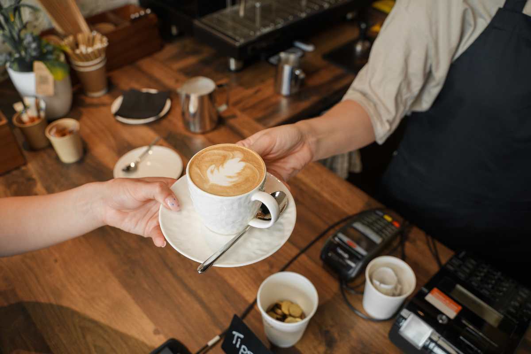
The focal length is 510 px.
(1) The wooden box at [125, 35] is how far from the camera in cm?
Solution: 113.2
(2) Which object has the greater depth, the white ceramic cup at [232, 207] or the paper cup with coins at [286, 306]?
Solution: paper cup with coins
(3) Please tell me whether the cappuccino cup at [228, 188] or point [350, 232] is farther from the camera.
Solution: point [350, 232]
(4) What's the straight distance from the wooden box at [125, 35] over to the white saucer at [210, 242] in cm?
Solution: 71.9
